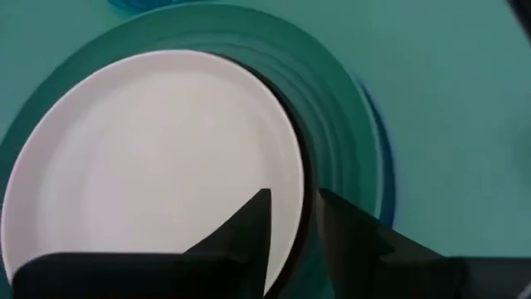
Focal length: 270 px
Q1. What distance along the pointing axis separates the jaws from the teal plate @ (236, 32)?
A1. Roughly 10.9 centimetres.

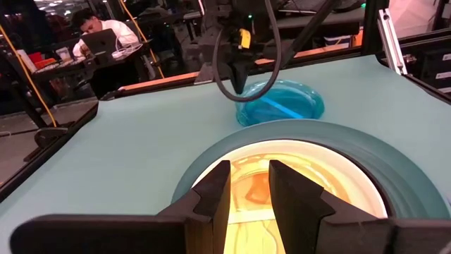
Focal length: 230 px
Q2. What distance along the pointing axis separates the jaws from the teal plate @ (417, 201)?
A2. Roughly 7.8 centimetres.

